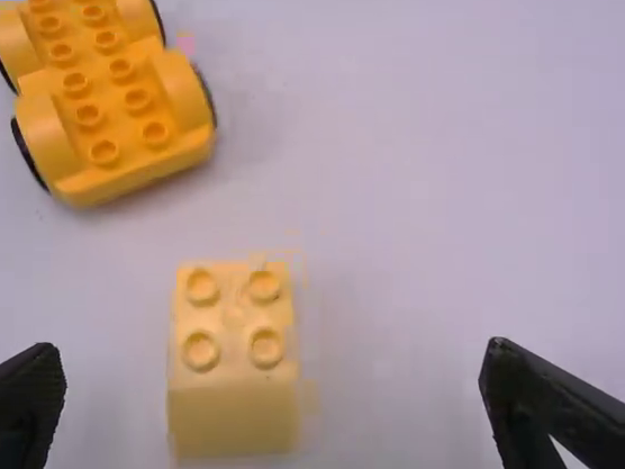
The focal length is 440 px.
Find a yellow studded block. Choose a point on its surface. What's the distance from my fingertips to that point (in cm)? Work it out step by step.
Where the fingertips would meet: pixel (271, 365), depth: about 9.5 cm
Yellow studded block: pixel (233, 398), depth: about 10.0 cm
Ahead = object depth - fingertip depth = 10.0 - 9.5 = 0.5 cm
Right of the fingertips: about -0.9 cm
Down from the fingertips: about 1.0 cm
Distance = sqrt(ahead^2 + right^2 + down^2) = sqrt(0.5^2 + (-0.9)^2 + 1.0^2) = 1.4 cm
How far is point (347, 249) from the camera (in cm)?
14.8
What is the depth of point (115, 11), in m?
0.164
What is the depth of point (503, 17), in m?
0.212
